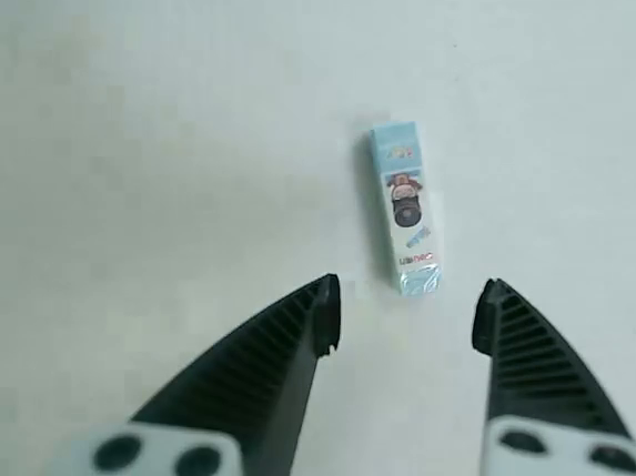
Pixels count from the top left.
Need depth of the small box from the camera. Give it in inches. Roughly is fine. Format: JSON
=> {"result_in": 7}
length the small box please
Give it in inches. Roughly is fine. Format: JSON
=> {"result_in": 3}
